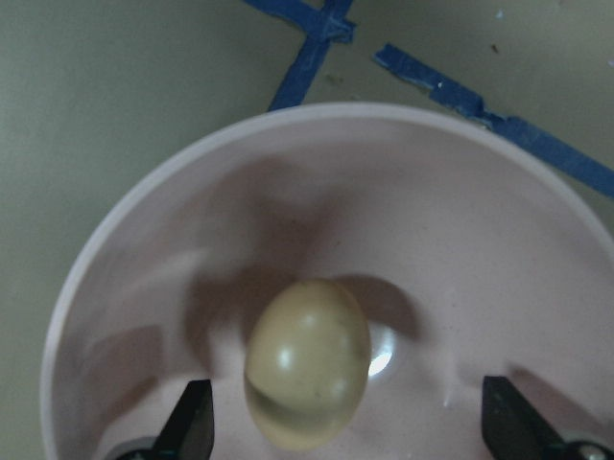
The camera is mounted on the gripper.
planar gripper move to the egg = left: 0.5 in / up: 0.8 in
